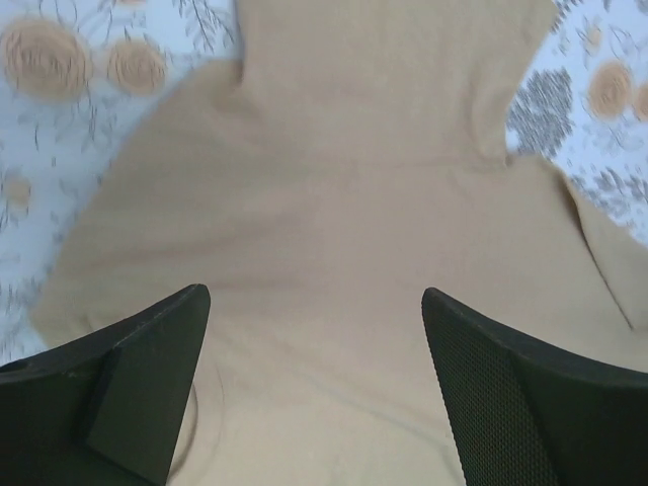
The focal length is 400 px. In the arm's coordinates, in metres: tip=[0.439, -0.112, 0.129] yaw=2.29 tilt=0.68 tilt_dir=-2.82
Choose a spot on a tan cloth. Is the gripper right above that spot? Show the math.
Tan cloth: pixel (253, 194)
Where the gripper would land: (263, 234)
Offset right in the picture ≈ -0.005 m
Offset up in the picture ≈ 0.024 m
Picture right, in the arm's axes = (cos(yaw), sin(yaw)) = (cos(2.29), sin(2.29)) = (-0.659, 0.752)
Picture up, in the arm's axes = (-sin(yaw), cos(yaw)) = (-0.752, -0.659)
Move = offset right * picture right + offset up * picture up = -0.005 * (-0.659, 0.752) + 0.024 * (-0.752, -0.659) = (-0.015, -0.020) m
Goal = tip + move = (0.439, -0.112) + (-0.015, -0.020) = (0.424, -0.132) m
Length of the move = sqrt((-0.015)^2 + (-0.020)^2) = 0.025 m
Lined up (within 0.02 m)? 0.025 >= 0.02, so no
